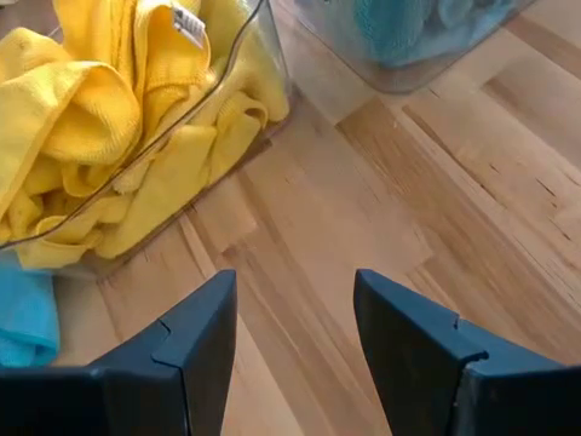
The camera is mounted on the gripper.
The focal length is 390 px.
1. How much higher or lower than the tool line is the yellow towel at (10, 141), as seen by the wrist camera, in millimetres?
Up by 19 mm
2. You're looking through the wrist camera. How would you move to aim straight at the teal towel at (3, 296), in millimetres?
Left by 224 mm, then down by 115 mm
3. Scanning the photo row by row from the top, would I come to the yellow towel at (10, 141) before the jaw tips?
Yes
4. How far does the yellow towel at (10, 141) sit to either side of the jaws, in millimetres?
Left by 158 mm
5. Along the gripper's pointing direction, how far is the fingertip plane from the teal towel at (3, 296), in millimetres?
Roughly 179 mm
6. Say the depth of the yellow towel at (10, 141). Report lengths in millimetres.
Roughly 226 mm
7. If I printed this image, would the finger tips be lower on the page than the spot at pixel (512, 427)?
No
